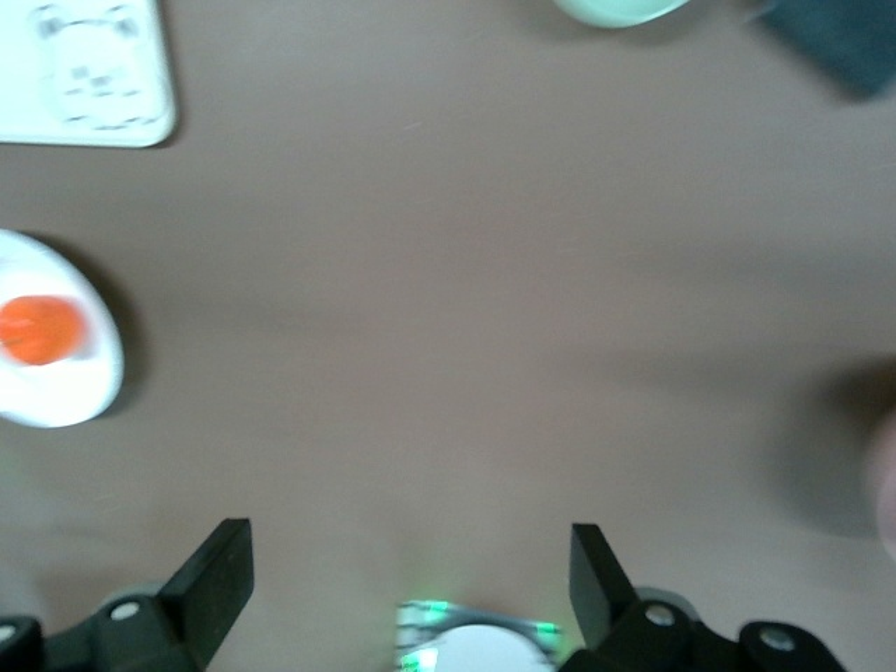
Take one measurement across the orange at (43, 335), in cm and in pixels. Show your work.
Actual span ≈ 6.9 cm
Opposite edges: (43, 296), (43, 364)
Apparent span = 364 − 296 = 68 px
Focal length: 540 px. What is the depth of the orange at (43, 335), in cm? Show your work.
Distance = focal length × actual span / apparent span = 540 × 6.9 / 68 = 54.8 cm
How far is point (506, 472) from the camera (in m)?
0.570
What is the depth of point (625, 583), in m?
0.118
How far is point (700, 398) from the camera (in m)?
0.506
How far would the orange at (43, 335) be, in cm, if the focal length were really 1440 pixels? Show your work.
Distance = focal length × actual span / apparent span = 1440 × 6.9 / 68 = 146.1 cm
